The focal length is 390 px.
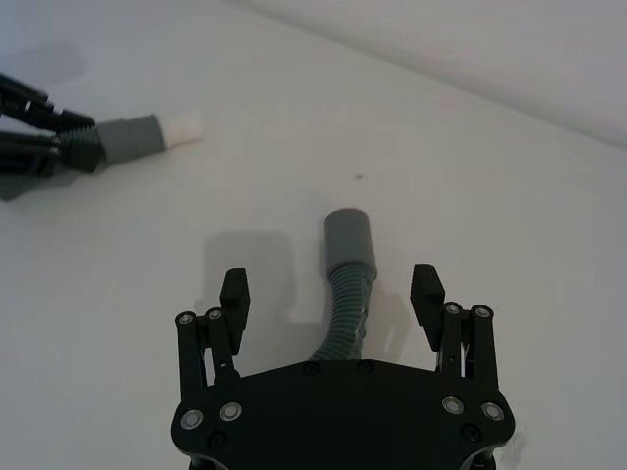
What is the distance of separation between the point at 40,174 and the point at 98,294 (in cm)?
8.7

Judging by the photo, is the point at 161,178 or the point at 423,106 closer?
the point at 161,178

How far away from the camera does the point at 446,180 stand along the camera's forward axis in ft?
0.986

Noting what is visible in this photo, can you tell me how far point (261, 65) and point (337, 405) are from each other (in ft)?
1.096

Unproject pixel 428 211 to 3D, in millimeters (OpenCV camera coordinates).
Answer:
(83, -17, 283)

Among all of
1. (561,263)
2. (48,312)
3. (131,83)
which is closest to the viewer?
(48,312)

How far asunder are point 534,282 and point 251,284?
189mm

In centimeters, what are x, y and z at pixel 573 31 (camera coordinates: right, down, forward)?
(21.3, -16.7, 31.4)

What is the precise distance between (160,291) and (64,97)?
20.4 cm

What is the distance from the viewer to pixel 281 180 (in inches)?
11.30

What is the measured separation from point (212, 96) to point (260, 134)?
0.202 ft

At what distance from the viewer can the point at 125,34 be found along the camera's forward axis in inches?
14.39

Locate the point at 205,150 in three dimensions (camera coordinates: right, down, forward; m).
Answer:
(-0.085, -0.065, 0.295)

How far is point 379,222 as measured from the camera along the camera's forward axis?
274mm

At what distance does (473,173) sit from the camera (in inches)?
12.08

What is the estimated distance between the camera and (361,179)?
0.965ft

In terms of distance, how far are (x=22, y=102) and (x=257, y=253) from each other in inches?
7.22

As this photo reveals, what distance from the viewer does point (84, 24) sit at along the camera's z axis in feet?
1.201

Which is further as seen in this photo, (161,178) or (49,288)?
(161,178)

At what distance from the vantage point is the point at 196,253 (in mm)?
247

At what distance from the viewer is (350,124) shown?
1.065ft

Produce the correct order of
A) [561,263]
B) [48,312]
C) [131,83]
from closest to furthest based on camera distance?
[48,312] → [561,263] → [131,83]
